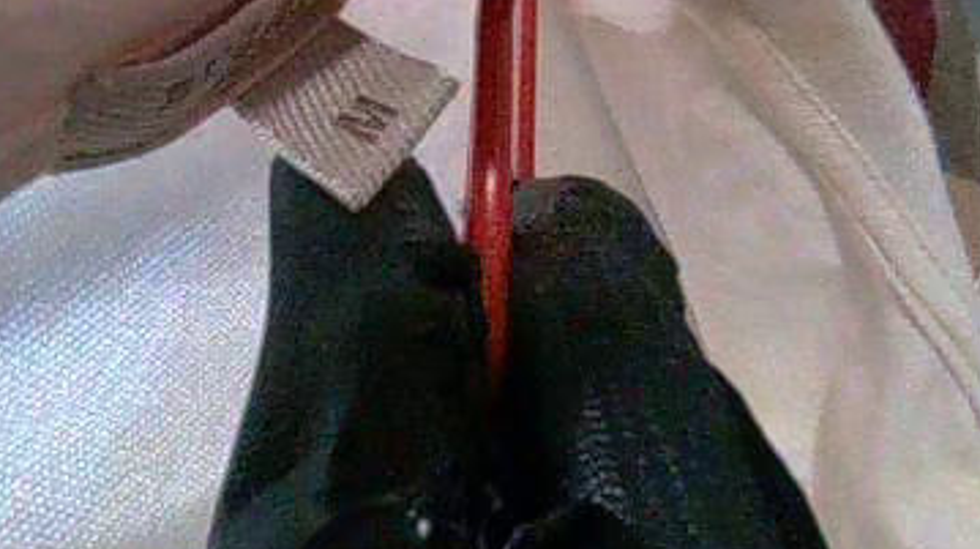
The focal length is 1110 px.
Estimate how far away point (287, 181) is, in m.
0.079
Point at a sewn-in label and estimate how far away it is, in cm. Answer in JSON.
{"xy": [348, 110], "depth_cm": 7.9}
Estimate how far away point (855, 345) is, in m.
0.146
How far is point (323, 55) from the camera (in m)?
0.082
